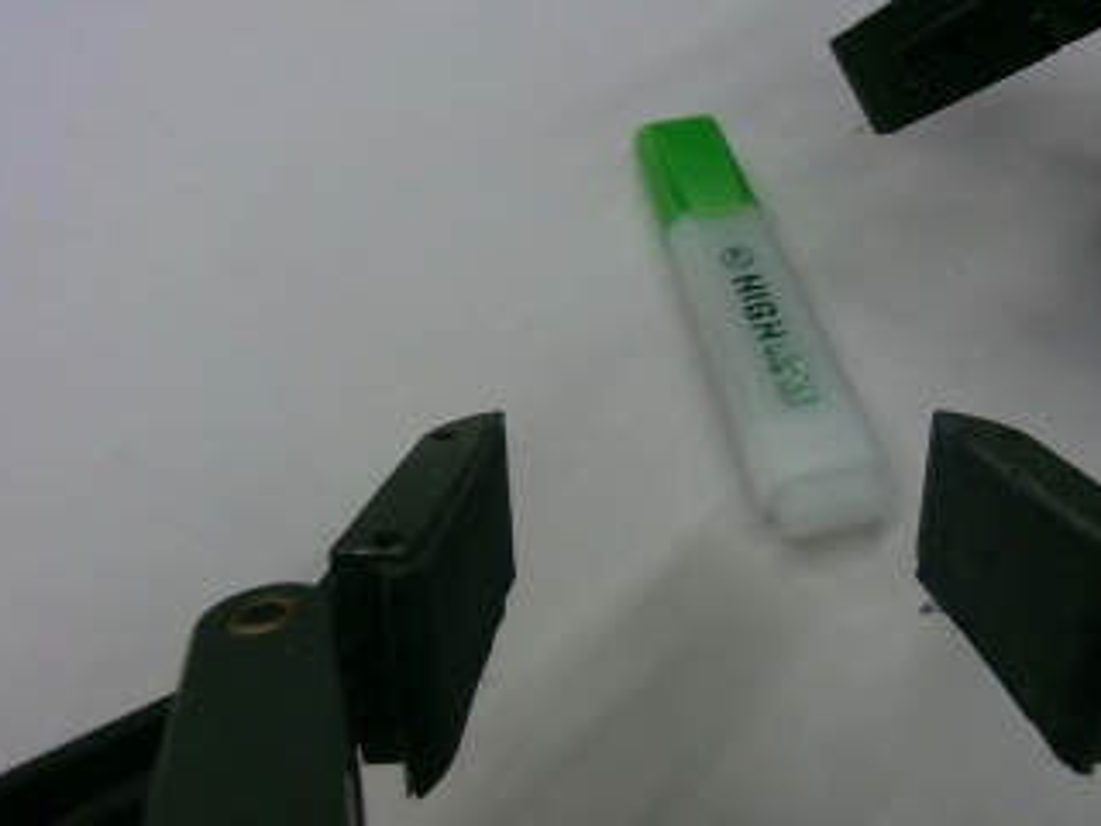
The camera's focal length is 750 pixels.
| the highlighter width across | 0.025 m |
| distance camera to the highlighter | 0.155 m |
